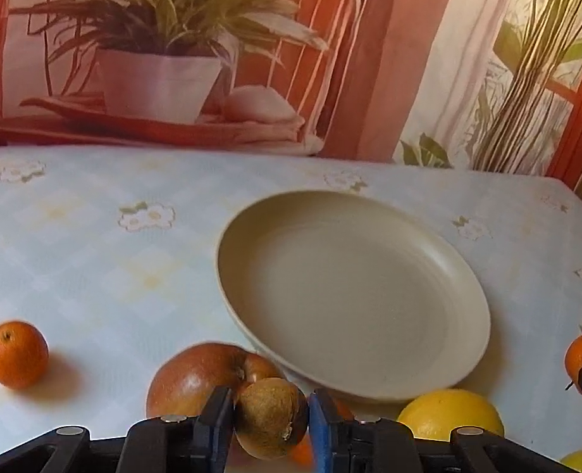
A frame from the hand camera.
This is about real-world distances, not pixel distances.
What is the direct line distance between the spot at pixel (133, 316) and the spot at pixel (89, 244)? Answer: Around 3.0 in, point to point.
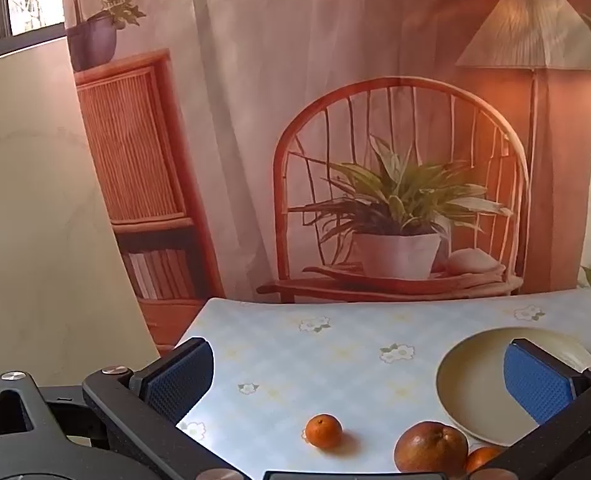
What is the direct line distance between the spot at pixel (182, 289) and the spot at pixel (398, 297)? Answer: Around 15.7 in, point to point.
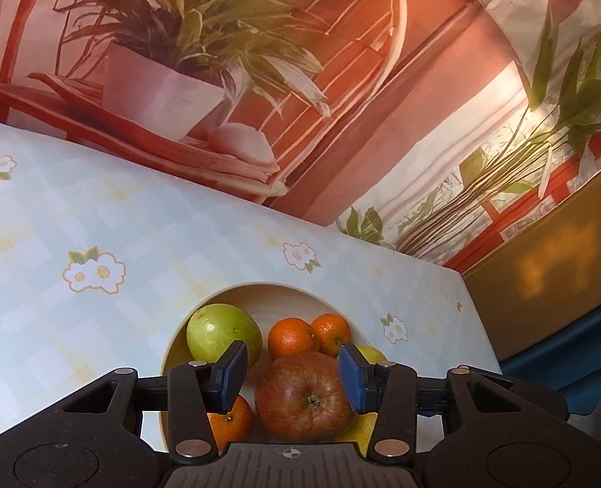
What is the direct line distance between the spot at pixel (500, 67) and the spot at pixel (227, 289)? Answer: Around 16.4 in, point to point.
